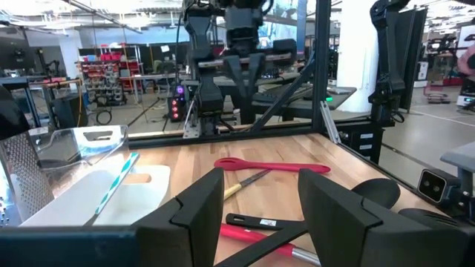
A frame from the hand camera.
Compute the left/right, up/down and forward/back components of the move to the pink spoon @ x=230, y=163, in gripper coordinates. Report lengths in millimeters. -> 29 millimeters left, 149 millimeters down and 313 millimeters forward
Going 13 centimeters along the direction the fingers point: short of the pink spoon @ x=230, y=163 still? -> yes
